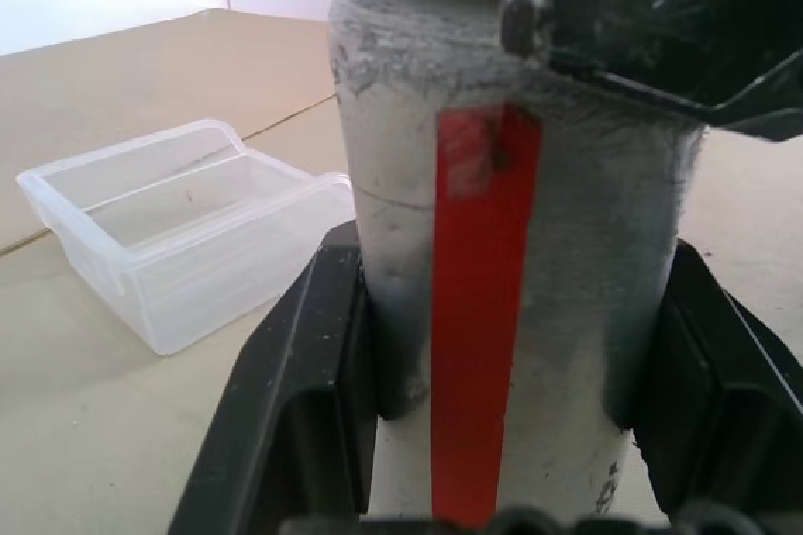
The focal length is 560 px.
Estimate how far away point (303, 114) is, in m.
0.417
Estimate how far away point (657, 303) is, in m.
0.068
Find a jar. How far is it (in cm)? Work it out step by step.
Pixel: (507, 282)
Opposite edges: (355, 199), (691, 169)
Span in pixels = √((691 − 355)² + (199 − 169)²) = 337 px
Real span ≈ 3.8 cm
Depth = focal length × real span / span in pixels = 560 × 3.8 / 337 = 6.3 cm
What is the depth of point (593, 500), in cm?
8.2
